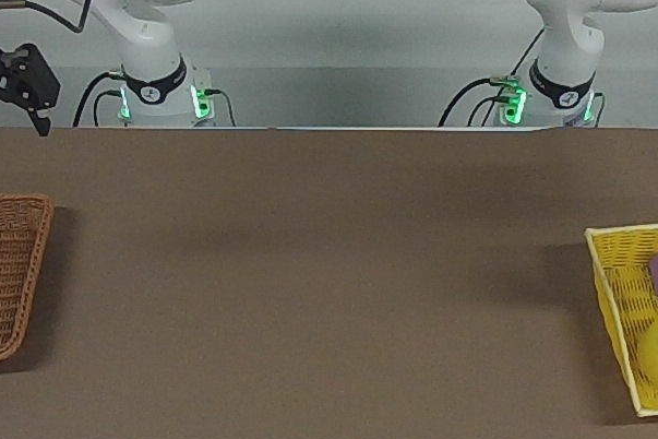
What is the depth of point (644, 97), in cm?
202.4
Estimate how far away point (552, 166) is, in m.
1.20
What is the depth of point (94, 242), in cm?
108.7
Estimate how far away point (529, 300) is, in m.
1.03
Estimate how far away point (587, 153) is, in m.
1.21
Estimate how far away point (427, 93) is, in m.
2.00
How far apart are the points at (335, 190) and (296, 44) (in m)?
0.83
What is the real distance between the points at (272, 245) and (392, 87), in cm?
102.8
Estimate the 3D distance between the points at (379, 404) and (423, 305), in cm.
17.6
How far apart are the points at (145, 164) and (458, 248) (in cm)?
57.1
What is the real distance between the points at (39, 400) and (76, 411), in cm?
5.6
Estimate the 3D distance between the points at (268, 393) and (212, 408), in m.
0.08
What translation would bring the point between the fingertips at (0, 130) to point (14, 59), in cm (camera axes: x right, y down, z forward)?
5.6, -5.0, -8.4
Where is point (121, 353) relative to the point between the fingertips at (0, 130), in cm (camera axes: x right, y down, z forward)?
3.6, 27.3, 27.1
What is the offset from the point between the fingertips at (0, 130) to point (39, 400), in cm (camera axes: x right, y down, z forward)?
-6.2, 33.1, 22.7
